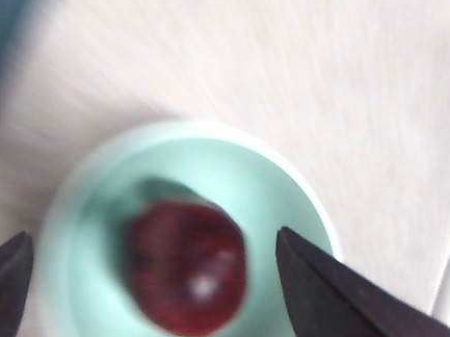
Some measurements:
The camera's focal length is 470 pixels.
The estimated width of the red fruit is 5 cm.
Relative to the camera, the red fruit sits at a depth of 19 cm.
